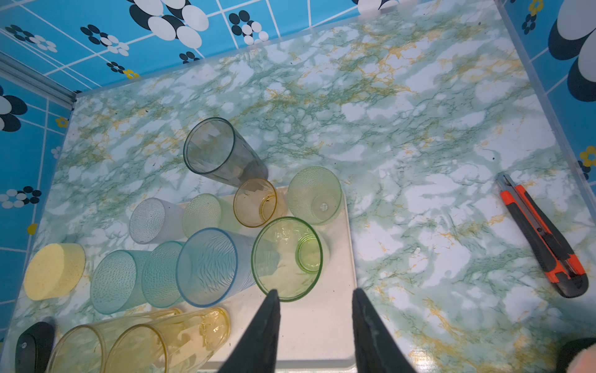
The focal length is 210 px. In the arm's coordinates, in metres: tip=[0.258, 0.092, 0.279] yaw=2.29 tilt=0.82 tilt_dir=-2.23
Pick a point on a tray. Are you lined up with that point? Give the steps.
Tray: pixel (315, 343)
Where the gripper would land, going straight down: (344, 269)
Gap right in the picture ≈ -0.051 m
Gap up in the picture ≈ -0.100 m
Picture right, in the arm's axes = (cos(yaw), sin(yaw)) = (cos(2.29), sin(2.29)) = (-0.659, 0.752)
Picture up, in the arm's axes = (-sin(yaw), cos(yaw)) = (-0.752, -0.659)
Move = gap right × picture right + gap up × picture up = -0.051 × (-0.659, 0.752) + (-0.100) × (-0.752, -0.659) = (0.109, 0.028) m
Target = tip + move = (0.258, 0.092) + (0.109, 0.028) = (0.367, 0.120) m
Length of the move = √(0.109² + 0.028²) = 0.113 m
Lined up (within 0.02 m)? 0.113 ≥ 0.02, so no
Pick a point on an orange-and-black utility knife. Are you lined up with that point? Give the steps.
Orange-and-black utility knife: pixel (559, 263)
Where the gripper would land, going straight down: (344, 269)
Gap right in the picture ≈ 0.286 m
Gap up in the picture ≈ 0.009 m
Picture right, in the arm's axes = (cos(yaw), sin(yaw)) = (cos(2.29), sin(2.29)) = (-0.659, 0.752)
Picture up, in the arm's axes = (-sin(yaw), cos(yaw)) = (-0.752, -0.659)
Move = gap right × picture right + gap up × picture up = 0.286 × (-0.659, 0.752) + 0.009 × (-0.752, -0.659) = (-0.195, 0.209) m
Target = tip + move = (0.258, 0.092) + (-0.195, 0.209) = (0.063, 0.301) m
Length of the move = √((-0.195)² + 0.209²) = 0.286 m
Lined up (within 0.02 m)? 0.286 ≥ 0.02, so no
